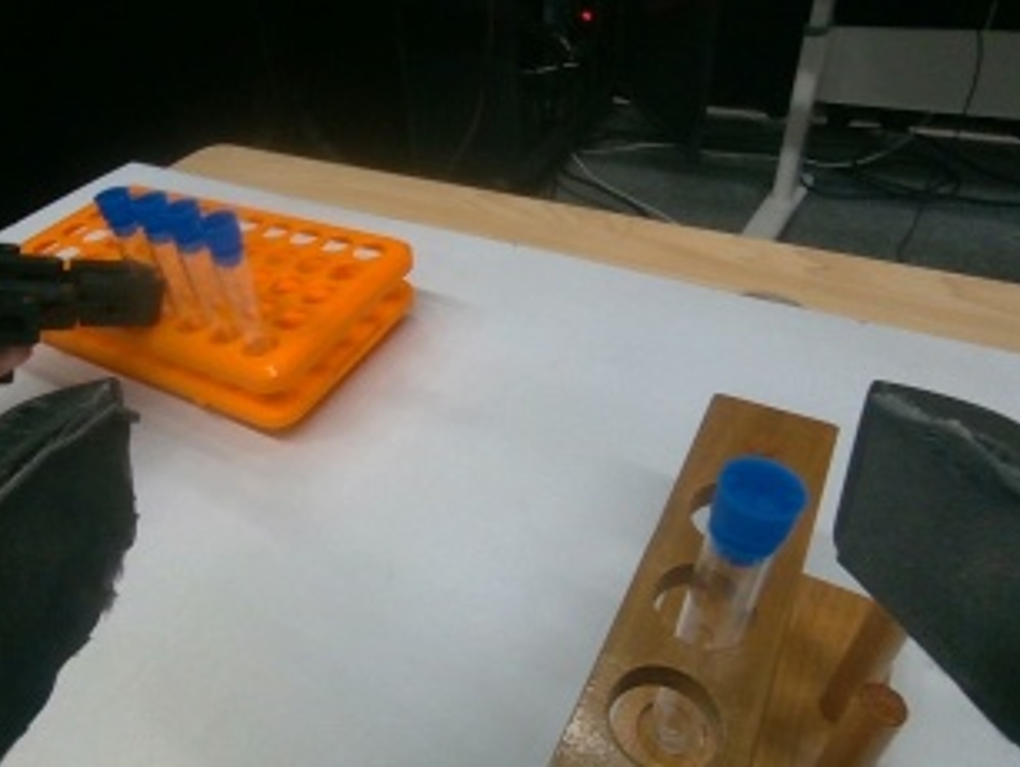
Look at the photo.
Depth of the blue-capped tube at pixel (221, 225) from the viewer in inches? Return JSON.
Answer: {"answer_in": 12}
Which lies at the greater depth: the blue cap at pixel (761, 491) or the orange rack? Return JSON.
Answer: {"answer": "orange rack"}
